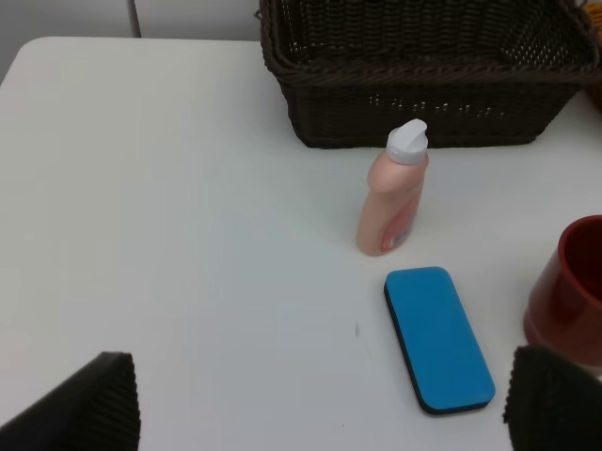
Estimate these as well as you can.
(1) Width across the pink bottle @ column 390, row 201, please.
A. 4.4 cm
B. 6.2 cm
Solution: A
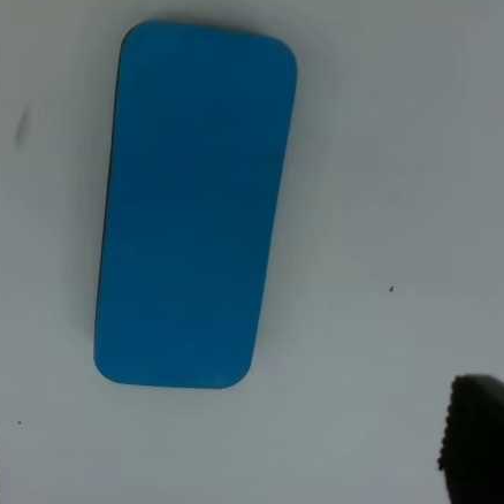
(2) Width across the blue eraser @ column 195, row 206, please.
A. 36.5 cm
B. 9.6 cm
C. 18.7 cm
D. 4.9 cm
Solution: D
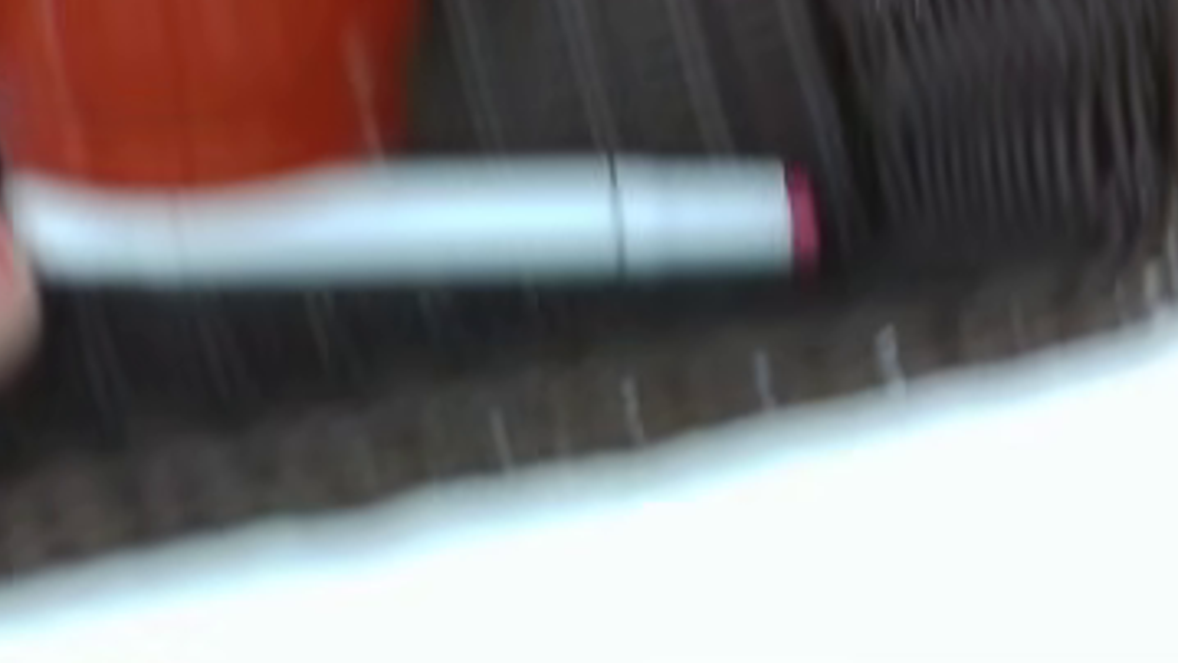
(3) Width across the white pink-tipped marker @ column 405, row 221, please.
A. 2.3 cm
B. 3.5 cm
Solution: A
